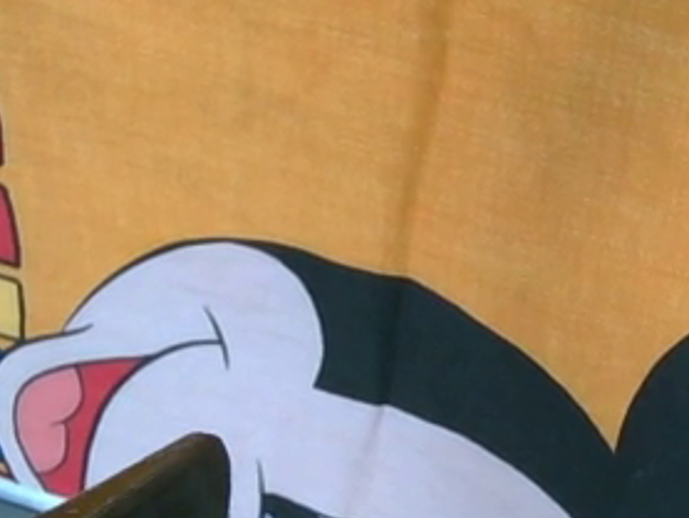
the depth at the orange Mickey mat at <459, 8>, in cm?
Roughly 27.5 centimetres.
